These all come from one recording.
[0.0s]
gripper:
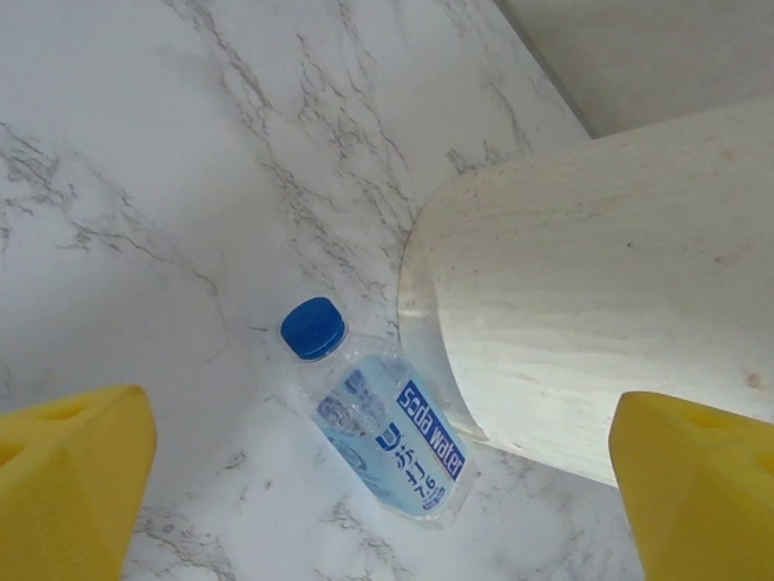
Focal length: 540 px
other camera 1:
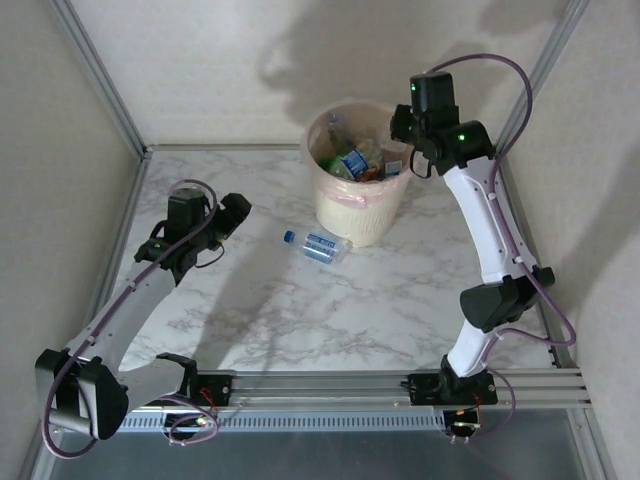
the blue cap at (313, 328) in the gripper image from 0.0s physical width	3 cm.
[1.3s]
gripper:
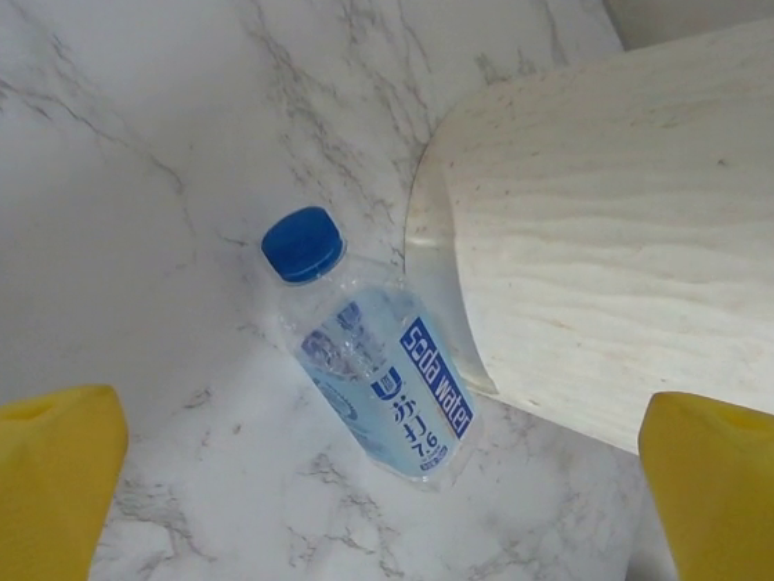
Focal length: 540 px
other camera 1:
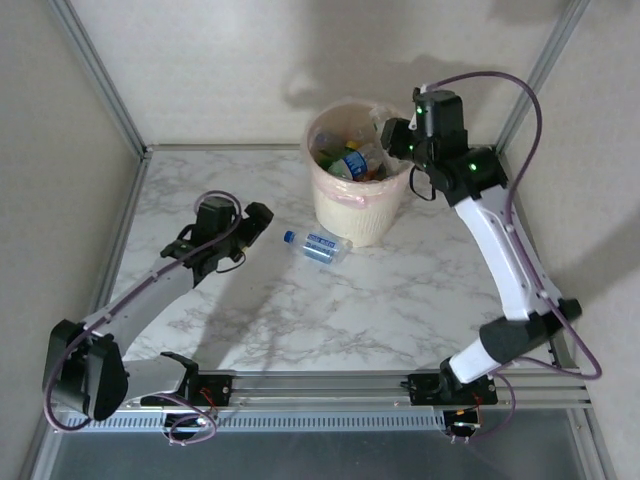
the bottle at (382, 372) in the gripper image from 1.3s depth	24 cm.
